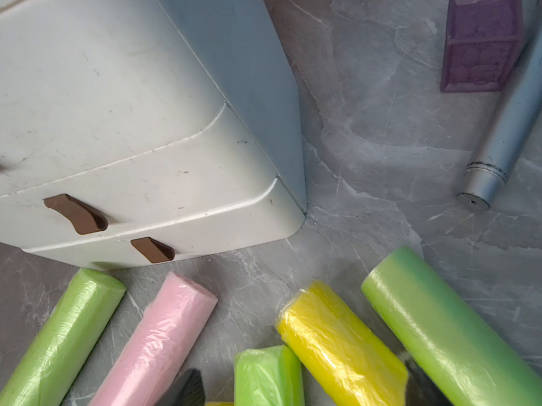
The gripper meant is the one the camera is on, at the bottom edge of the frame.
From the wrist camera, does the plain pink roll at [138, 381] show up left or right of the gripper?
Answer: Left!
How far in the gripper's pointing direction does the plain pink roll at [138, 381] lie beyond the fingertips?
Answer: 9.8 cm in the pointing direction.
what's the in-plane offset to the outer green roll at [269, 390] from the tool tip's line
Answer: 2.3 cm to the left and 10.9 cm down.
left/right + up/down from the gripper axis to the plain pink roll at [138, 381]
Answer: Go 13.1 cm to the left and 13.5 cm down.
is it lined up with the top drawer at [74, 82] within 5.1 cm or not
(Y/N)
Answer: N
